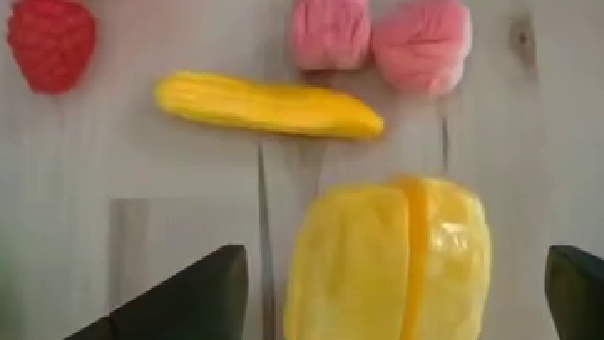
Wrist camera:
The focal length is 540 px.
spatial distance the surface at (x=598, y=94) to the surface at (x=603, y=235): 43 mm
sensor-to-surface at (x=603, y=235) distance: 151 mm
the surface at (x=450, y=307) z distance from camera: 122 mm
